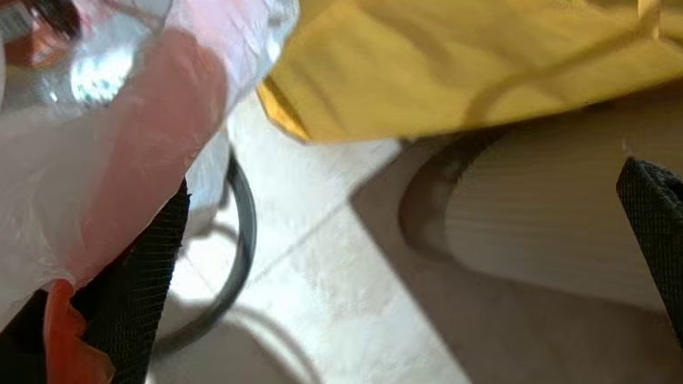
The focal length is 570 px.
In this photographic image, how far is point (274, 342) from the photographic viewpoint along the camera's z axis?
2.050ft

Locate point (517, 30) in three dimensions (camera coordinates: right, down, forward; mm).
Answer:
(108, -100, 348)

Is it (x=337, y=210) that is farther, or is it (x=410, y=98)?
(x=337, y=210)

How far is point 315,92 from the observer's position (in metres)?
0.523

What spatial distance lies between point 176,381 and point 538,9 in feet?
1.585

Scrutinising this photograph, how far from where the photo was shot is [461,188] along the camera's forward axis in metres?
0.590

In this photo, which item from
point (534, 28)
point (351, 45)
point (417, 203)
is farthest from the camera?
point (417, 203)

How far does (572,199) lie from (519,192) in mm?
62

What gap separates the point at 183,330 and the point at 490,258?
316mm

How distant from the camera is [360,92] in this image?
49.5 cm

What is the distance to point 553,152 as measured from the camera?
0.507m

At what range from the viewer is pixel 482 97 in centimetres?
45.6

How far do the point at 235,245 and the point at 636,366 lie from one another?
0.667 metres

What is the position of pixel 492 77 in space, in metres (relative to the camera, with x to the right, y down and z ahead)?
(0.111, -0.085, 0.420)

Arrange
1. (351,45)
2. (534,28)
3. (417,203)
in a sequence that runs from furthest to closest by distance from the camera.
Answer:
(417,203) > (351,45) > (534,28)

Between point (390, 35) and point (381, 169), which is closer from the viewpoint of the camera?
point (390, 35)

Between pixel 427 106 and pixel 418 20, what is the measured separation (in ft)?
0.390

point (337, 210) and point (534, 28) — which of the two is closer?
point (534, 28)

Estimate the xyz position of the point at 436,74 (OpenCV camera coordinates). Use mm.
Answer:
(74, -92, 442)

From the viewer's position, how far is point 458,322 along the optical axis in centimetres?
72.8

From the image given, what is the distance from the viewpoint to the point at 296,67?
1.679 feet

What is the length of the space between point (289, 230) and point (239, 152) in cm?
10.0

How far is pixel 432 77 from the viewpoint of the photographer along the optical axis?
0.450 metres
